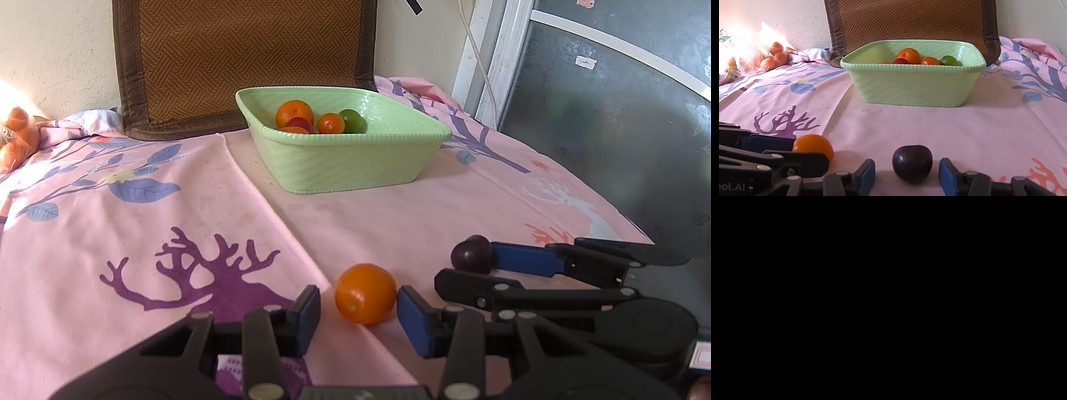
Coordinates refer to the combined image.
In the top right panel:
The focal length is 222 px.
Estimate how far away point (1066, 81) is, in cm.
32.0
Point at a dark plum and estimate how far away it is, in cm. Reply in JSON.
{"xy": [913, 163], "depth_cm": 14.9}
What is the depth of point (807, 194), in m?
0.084
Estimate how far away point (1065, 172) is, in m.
0.150
